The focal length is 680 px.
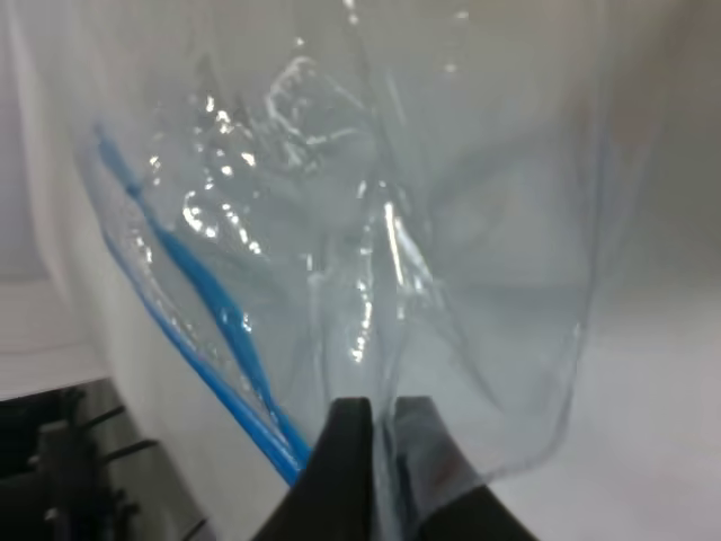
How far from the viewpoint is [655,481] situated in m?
0.101

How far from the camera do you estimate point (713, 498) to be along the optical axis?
0.283 feet

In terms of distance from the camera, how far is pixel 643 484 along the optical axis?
105 mm

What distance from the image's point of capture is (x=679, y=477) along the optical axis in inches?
3.72
